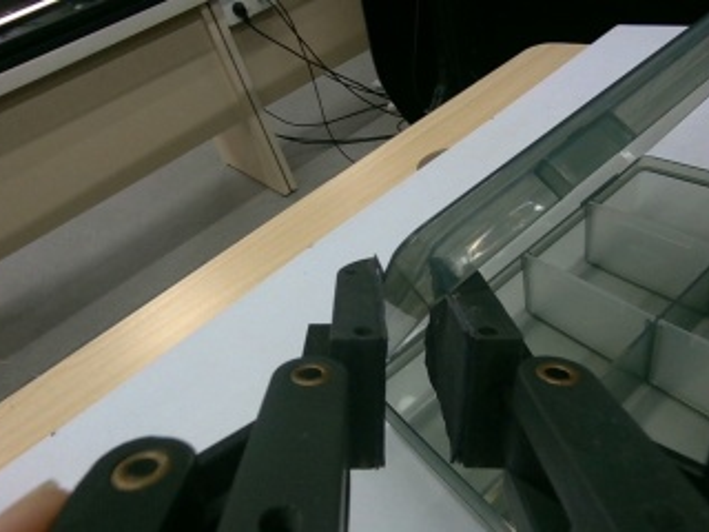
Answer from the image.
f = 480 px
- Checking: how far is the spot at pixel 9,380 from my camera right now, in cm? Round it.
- 146 cm or so.
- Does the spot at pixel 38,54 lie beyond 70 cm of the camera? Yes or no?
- yes
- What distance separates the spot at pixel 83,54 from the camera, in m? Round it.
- Around 1.21 m.
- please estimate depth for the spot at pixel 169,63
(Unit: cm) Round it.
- Approximately 141 cm.
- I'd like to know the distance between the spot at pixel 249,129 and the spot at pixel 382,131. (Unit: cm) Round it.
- Around 55 cm, point to point.
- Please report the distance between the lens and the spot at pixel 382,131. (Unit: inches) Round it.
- Close to 76 in.
